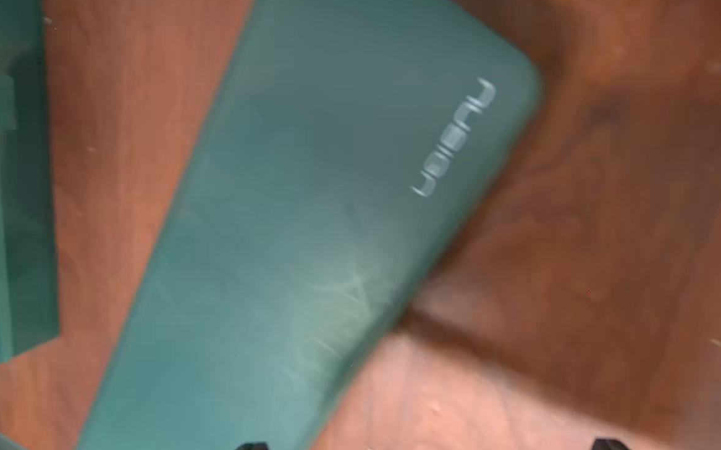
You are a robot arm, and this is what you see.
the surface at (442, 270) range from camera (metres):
0.120
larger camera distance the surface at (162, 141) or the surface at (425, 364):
surface at (162, 141)
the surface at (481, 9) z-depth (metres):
0.103
